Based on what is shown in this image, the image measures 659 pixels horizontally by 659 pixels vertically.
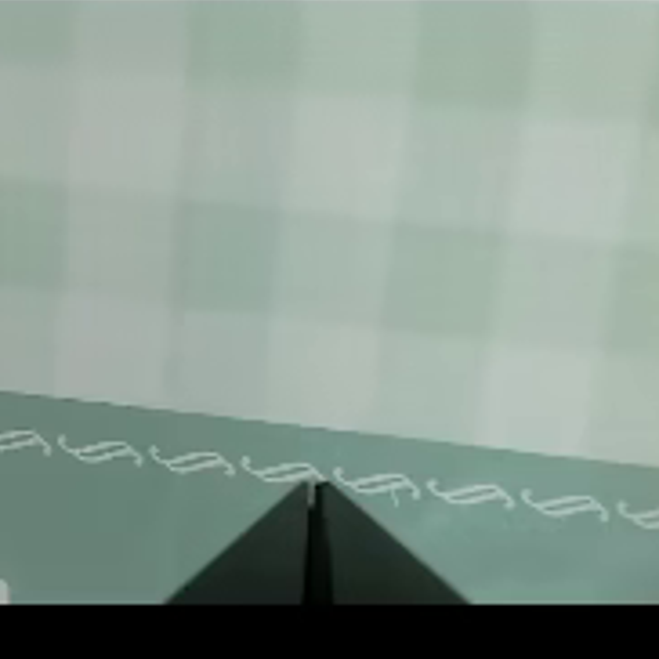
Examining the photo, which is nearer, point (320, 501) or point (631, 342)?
point (320, 501)

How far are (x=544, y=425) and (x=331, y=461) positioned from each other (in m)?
0.085

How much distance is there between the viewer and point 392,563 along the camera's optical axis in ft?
0.480

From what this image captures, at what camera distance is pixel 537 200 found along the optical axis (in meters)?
0.314

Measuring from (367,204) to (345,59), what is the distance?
54mm

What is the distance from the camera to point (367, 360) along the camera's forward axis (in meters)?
0.324

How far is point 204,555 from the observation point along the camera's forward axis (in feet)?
1.116

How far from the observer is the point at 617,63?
0.306m

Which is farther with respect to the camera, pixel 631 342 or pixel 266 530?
pixel 631 342

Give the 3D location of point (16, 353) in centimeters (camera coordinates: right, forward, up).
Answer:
(-12.5, 32.7, -0.9)

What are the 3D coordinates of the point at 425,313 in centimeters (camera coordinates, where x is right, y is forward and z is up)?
(3.7, 32.1, 0.6)

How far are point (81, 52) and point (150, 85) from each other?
2.9 cm

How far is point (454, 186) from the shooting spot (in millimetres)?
316

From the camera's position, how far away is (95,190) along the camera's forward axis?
1.049ft

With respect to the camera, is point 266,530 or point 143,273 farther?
point 143,273

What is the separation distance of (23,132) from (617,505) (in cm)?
27.5

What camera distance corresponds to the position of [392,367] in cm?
32.4

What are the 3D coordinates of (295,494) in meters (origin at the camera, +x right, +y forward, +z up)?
(-0.008, 0.185, -0.037)

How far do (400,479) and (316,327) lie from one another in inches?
2.78

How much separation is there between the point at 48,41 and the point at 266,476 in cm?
18.9

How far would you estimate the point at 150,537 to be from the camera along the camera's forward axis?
13.40 inches
